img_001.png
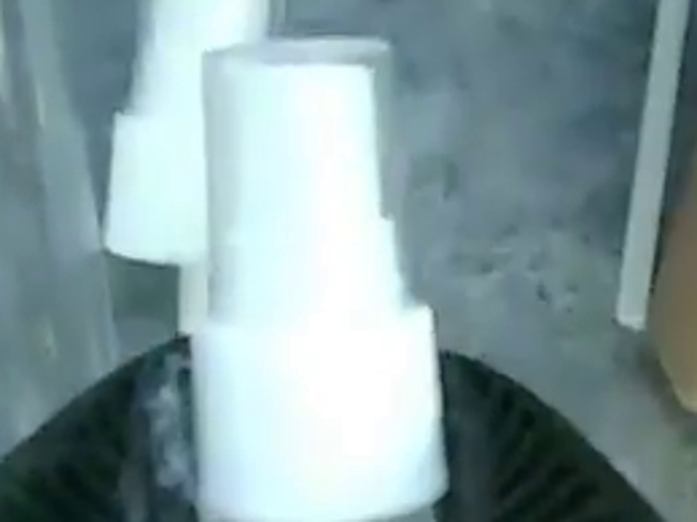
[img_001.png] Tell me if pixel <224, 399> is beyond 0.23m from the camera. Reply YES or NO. NO.
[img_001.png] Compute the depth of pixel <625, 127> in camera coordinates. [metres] About 0.152m.
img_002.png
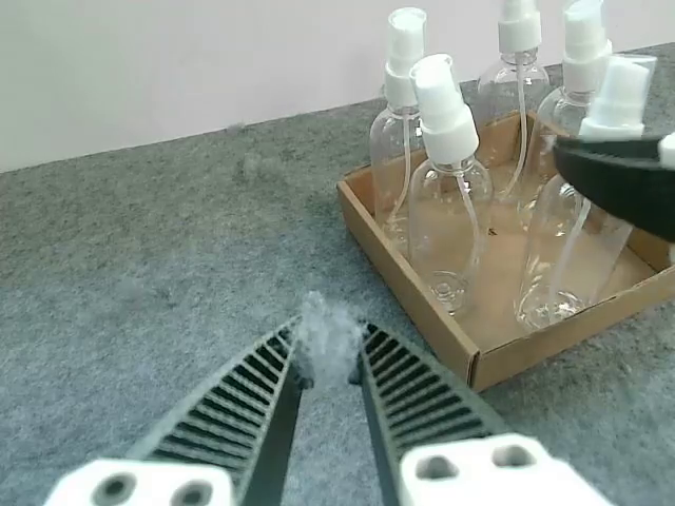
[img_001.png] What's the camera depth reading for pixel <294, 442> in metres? About 0.111m.
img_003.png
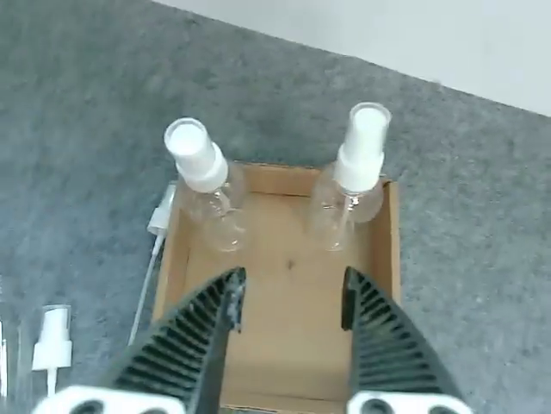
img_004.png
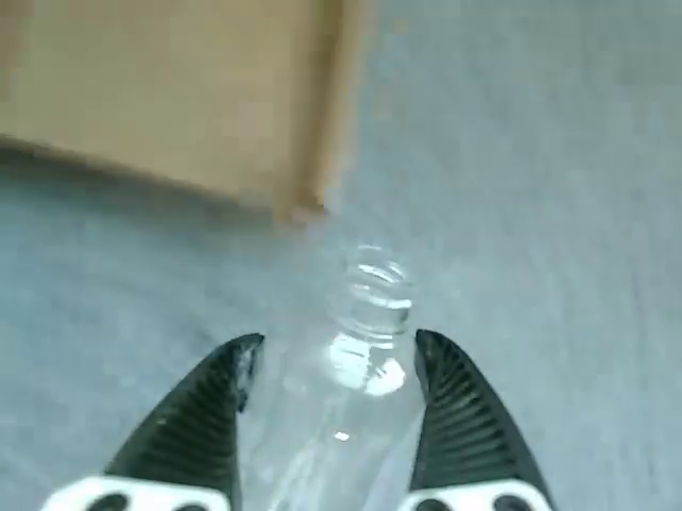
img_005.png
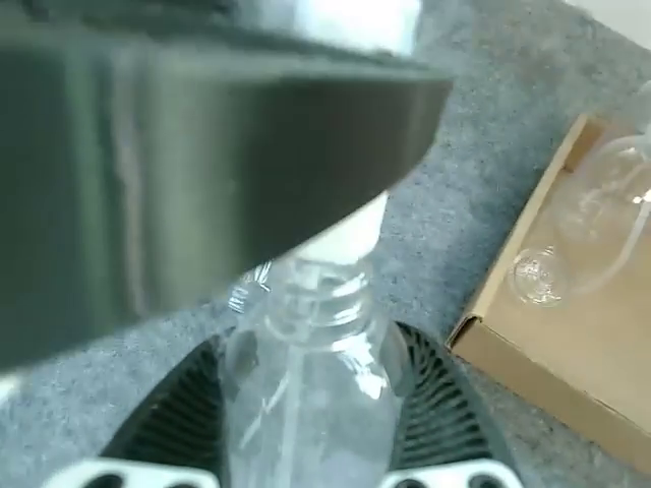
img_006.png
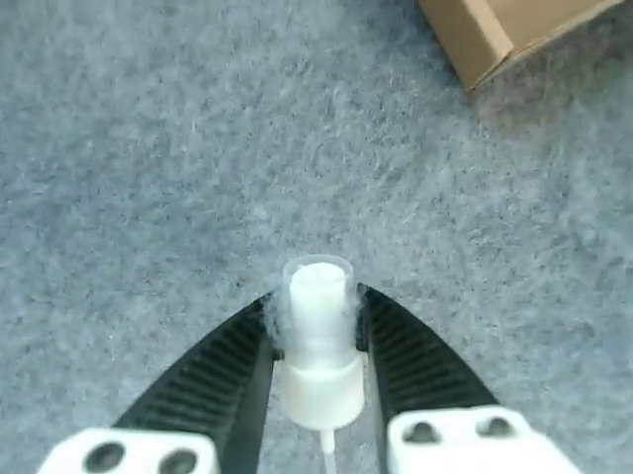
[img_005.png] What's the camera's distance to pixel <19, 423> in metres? About 0.196m.
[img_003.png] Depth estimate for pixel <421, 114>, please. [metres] About 0.339m.
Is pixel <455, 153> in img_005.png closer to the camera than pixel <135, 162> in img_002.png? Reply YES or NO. YES.
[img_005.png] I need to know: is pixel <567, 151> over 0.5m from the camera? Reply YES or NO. NO.
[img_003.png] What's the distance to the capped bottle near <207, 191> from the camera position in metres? About 0.202m.
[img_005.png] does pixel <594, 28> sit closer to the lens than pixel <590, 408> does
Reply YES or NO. NO.
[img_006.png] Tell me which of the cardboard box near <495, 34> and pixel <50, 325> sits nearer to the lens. The cardboard box near <495, 34>.
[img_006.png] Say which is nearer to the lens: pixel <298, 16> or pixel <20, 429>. Pixel <298, 16>.
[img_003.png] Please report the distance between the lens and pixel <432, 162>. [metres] About 0.324m.
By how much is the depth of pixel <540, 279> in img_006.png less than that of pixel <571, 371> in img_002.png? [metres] 0.070m.
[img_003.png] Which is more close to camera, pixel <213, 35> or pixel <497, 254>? Pixel <497, 254>.
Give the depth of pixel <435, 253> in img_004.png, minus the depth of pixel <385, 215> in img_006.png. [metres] 0.081m.
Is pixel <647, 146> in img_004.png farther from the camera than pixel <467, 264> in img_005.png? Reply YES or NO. YES.
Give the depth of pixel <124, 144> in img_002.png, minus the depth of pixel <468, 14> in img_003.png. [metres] 0.166m.
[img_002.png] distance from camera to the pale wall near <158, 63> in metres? About 0.406m.
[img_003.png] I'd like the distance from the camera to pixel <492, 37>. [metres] About 0.294m.
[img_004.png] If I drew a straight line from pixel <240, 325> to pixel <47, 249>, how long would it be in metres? About 0.092m.
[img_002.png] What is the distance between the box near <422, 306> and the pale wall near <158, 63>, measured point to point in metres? About 0.313m.
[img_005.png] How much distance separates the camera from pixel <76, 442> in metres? About 0.194m.
